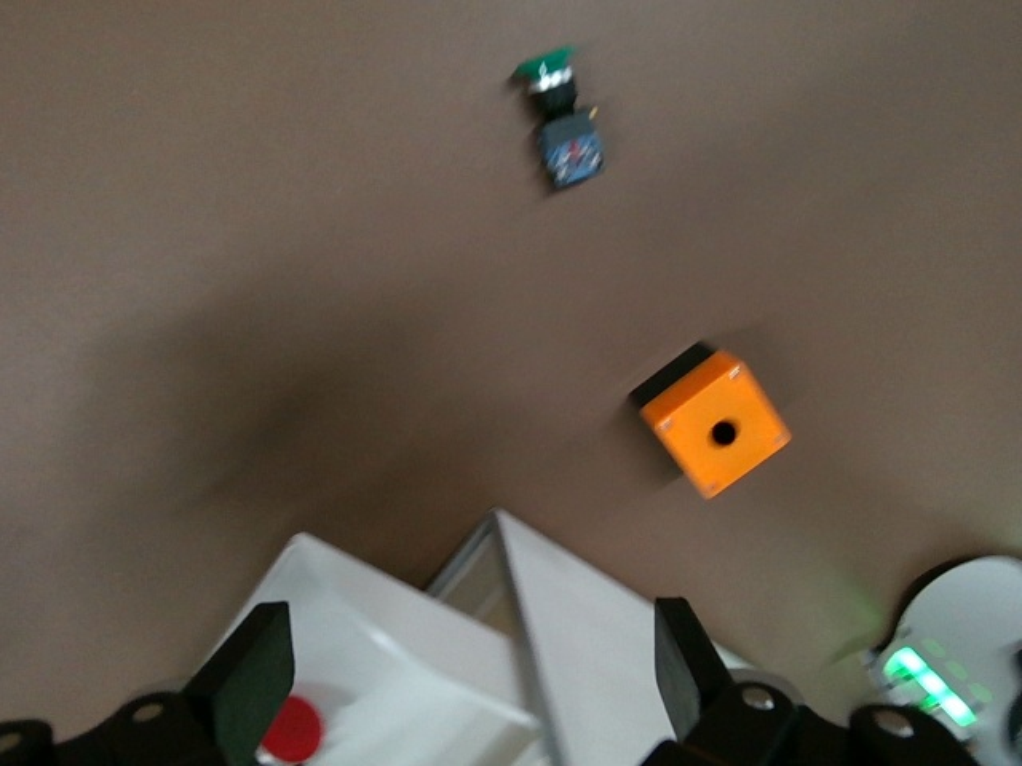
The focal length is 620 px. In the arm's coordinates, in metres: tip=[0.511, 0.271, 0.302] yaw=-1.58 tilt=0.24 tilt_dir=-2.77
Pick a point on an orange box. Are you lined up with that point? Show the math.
Orange box: at (705, 406)
Where the gripper would land: (457, 331)
Error right in the image ≈ 0.167 m
Error up in the image ≈ -0.044 m
Image right, in the arm's axes = (cos(yaw), sin(yaw)) = (cos(-1.58), sin(-1.58)) = (-0.009, -1.000)
Image up, in the arm's axes = (-sin(yaw), cos(yaw)) = (1.000, -0.009)
Move = error right × image right + error up × image up = 0.167 × (-0.009, -1.000) + (-0.044) × (1.000, -0.009) = (-0.046, -0.167) m
Goal = tip + move = (0.511, 0.271) + (-0.046, -0.167) = (0.465, 0.104) m
Length of the move = √((-0.046)² + (-0.167)²) = 0.173 m
Lined up (within 0.02 m)? 0.173 ≥ 0.02, so no
